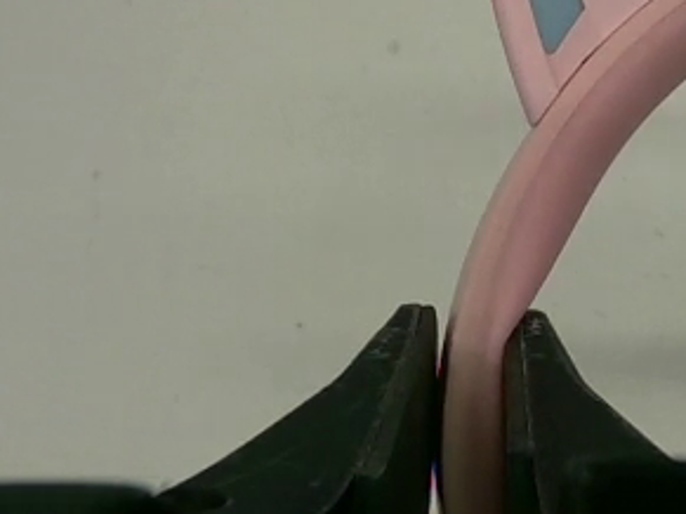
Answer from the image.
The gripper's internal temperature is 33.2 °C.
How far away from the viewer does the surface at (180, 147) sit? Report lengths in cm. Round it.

About 42 cm.

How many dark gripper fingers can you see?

There are two dark gripper fingers.

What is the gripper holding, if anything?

It is holding a curved pink band that looks like a headband.

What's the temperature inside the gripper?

The gripper's internal temperature is 33.2 °C.

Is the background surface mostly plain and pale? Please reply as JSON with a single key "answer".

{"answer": "yes"}

